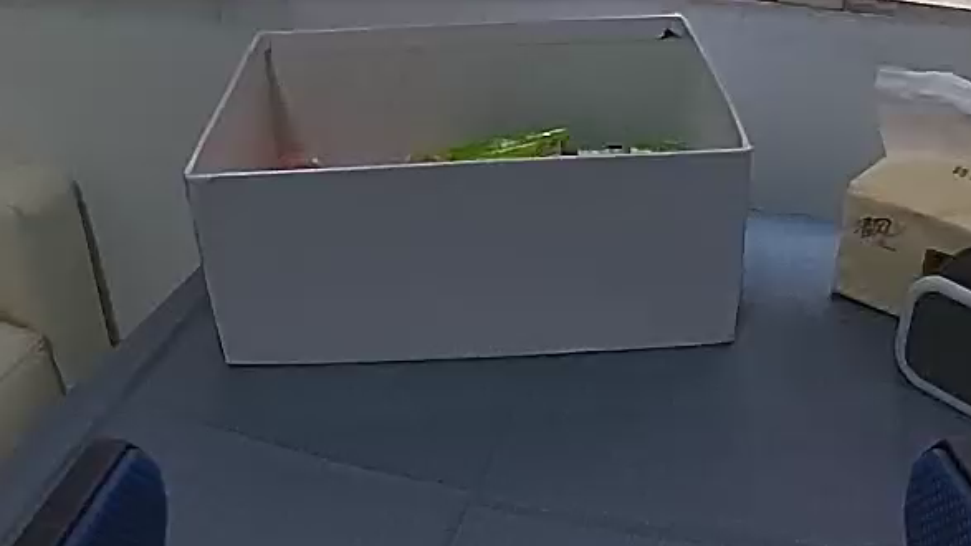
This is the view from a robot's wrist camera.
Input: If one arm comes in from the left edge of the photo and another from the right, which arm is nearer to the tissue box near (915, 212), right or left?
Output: Right.
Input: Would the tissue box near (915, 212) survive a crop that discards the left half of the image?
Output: Yes.
